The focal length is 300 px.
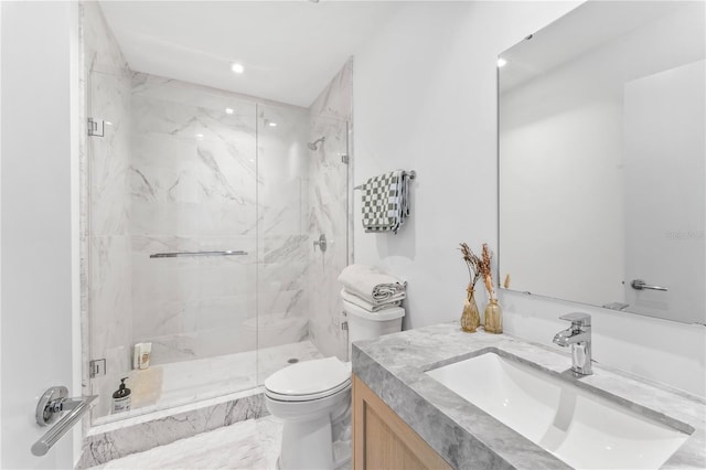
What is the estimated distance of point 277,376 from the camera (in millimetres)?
1486

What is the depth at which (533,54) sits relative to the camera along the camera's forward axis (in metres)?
0.99

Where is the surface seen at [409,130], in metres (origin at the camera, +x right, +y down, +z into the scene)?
(0.30, -0.55, 1.57)

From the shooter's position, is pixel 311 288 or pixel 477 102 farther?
pixel 311 288

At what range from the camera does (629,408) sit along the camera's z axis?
0.64 metres

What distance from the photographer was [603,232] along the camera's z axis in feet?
2.71

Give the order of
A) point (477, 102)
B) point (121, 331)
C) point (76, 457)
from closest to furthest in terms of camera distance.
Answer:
point (477, 102) → point (76, 457) → point (121, 331)

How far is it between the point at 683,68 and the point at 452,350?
0.90 m

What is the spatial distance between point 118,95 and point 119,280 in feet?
4.15

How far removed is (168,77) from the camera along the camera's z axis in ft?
8.17

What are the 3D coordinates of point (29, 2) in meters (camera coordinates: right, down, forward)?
(-0.50, -0.36, 0.46)

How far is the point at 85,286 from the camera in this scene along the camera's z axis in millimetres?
1542

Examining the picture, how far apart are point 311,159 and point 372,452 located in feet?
7.36

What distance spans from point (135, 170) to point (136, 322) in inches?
45.6

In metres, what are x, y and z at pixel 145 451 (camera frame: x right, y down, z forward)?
(-1.14, 1.19, 1.64)

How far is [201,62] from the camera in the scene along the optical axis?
2.24 m

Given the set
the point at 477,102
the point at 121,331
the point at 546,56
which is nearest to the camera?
the point at 546,56

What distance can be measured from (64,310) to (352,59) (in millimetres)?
2194

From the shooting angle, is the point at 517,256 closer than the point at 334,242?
Yes

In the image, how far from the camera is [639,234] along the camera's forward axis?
0.76 metres

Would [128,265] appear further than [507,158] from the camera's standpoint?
Yes

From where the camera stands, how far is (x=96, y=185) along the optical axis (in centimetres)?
170

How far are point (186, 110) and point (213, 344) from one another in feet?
6.17
